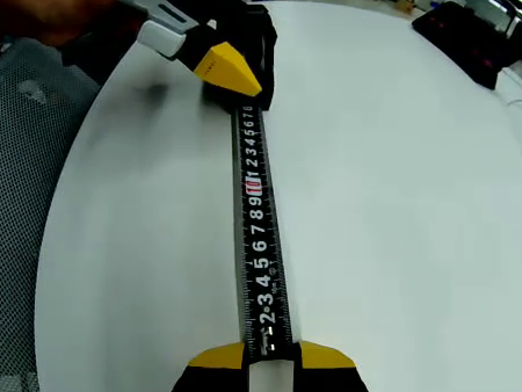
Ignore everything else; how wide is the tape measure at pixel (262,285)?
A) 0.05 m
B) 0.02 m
B)

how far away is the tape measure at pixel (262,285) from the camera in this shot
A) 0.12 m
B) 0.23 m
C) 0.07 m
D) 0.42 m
A)

